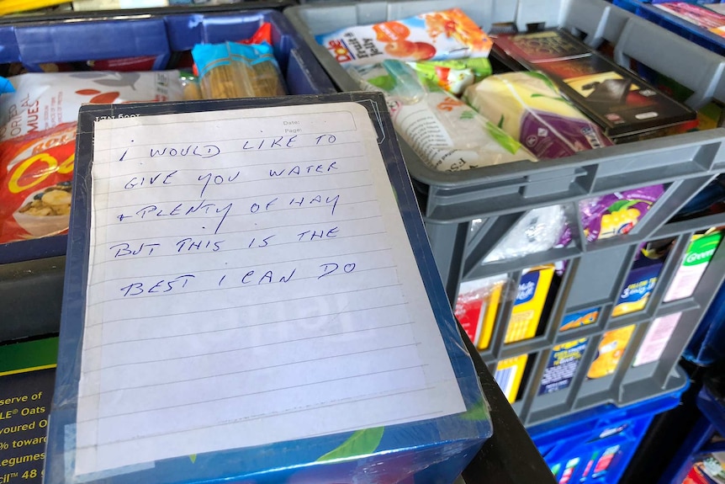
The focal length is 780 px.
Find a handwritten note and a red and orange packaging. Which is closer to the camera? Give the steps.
Handwritten note: pixel (247, 288), depth ≈ 39.7 cm
Red and orange packaging: pixel (410, 39), depth ≈ 69.7 cm
Compare the depths: 39.7 < 69.7
Closer: handwritten note
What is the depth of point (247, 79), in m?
0.60
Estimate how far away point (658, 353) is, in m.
0.72
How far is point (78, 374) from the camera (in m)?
0.37
